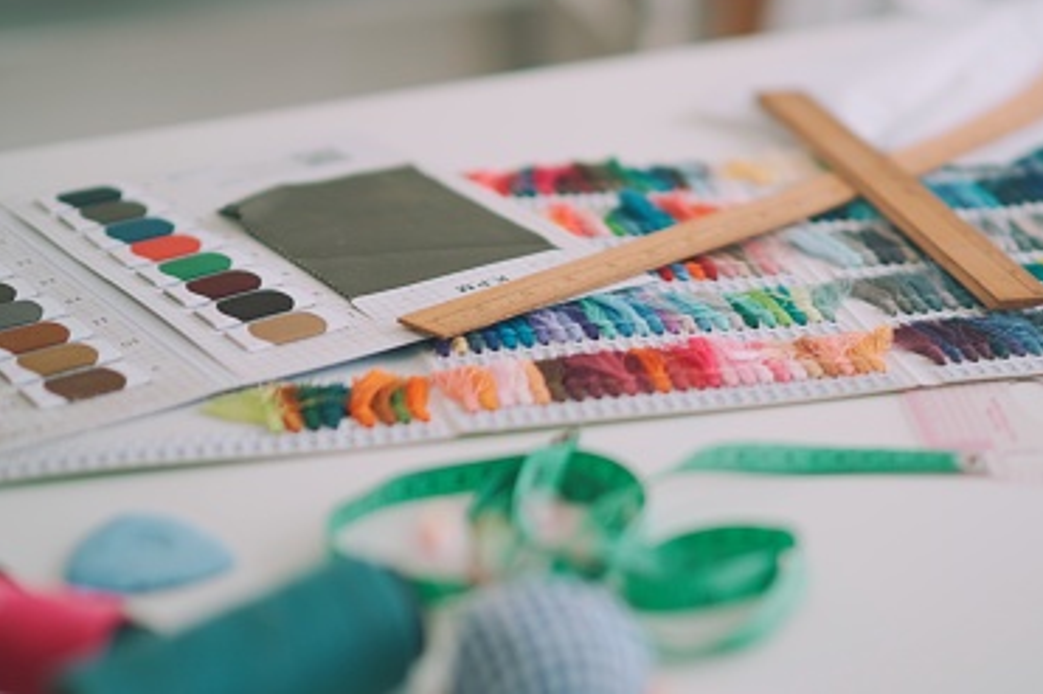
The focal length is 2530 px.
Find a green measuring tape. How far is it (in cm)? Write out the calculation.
Location: (619, 529)
Endpoints: (327, 524), (979, 467)
Apparent size = √((979 − 327)² + (524 − 467)²) = 654 px
Real size ≈ 21.3 cm
Distance from the camera = focal length × real size / apparent size = 2530 × 21.3 / 654 = 82.4 cm
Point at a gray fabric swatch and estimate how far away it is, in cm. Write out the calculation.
Location: (380, 228)
Endpoints: (220, 212), (552, 245)
Apparent size = √((552 − 220)² + (245 − 212)²) = 334 px
Real size ≈ 13.6 cm
Distance from the camera = focal length × real size / apparent size = 2530 × 13.6 / 334 = 103.0 cm
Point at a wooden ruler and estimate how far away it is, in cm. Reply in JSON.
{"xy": [760, 212], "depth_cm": 107.2}
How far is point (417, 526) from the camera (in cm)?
83.6
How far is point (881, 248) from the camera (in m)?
1.044
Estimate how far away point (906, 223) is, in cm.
106.2
